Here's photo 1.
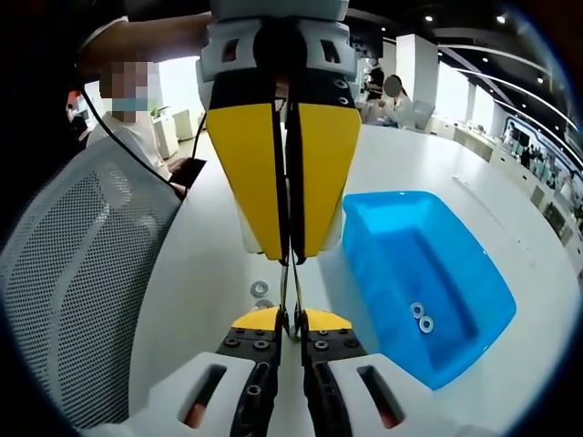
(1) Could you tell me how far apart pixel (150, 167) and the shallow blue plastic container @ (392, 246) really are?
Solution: 33.3 centimeters
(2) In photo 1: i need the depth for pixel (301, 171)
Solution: 5.5 centimeters
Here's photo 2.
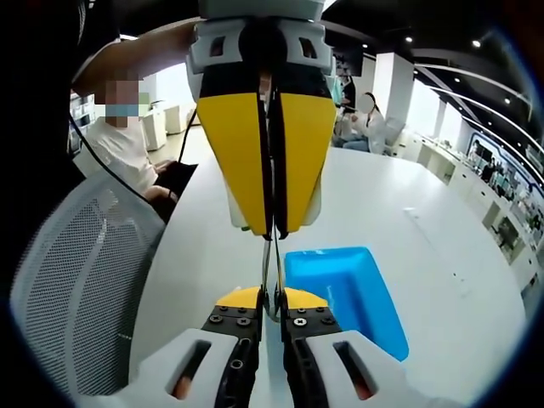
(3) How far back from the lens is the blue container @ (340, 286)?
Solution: 22.8 centimeters
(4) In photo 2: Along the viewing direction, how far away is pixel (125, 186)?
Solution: 21.6 centimeters
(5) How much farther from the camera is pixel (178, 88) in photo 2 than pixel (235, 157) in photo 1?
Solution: 300.5 centimeters
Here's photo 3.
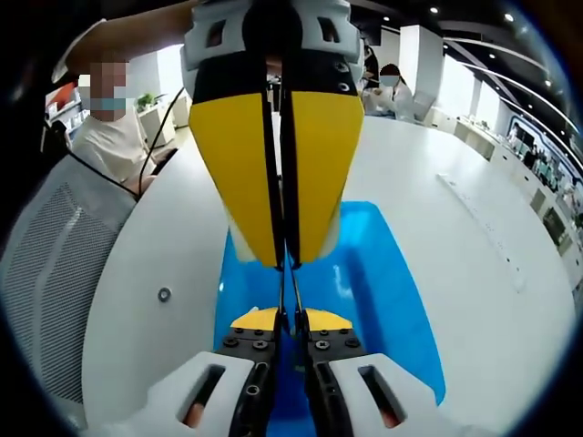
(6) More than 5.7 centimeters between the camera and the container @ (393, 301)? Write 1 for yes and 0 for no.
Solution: 1
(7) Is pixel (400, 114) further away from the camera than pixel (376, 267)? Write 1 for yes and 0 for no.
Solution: 1
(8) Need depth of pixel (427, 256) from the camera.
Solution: 17.7 centimeters
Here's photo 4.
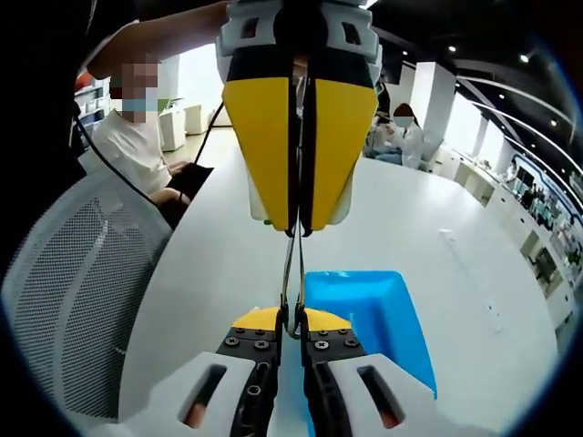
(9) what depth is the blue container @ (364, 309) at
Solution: 21.3 centimeters
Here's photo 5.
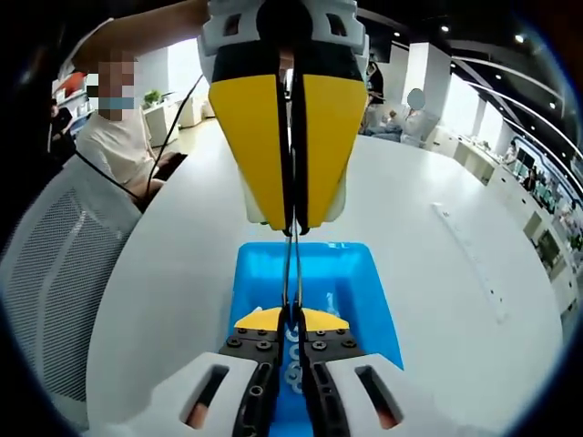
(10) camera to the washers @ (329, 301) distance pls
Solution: 18.3 centimeters
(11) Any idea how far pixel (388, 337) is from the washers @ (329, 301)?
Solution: 7.6 centimeters
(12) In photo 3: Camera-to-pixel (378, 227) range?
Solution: 14.5 centimeters
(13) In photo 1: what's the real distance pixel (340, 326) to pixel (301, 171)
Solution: 7.3 centimeters
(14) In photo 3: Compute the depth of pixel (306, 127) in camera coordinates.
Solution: 4.4 centimeters
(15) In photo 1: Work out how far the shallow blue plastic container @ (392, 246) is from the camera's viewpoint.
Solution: 18.5 centimeters
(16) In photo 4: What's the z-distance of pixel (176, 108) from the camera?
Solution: 246.1 centimeters
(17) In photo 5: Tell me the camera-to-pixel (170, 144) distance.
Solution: 249.0 centimeters
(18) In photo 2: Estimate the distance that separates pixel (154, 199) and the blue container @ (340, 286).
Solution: 73.5 centimeters
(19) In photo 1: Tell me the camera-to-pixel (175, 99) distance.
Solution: 296.9 centimeters
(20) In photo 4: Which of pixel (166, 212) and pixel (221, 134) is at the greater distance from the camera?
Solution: pixel (221, 134)
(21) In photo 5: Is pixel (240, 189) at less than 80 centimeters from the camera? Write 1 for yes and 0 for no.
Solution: 1
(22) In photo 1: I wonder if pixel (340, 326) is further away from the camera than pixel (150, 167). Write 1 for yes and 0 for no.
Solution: 0
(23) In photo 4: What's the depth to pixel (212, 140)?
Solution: 299.8 centimeters
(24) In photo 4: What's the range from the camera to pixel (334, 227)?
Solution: 34.1 centimeters
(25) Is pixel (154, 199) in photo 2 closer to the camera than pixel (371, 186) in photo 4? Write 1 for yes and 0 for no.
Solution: 0
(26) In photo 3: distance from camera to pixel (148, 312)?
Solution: 12.7 centimeters
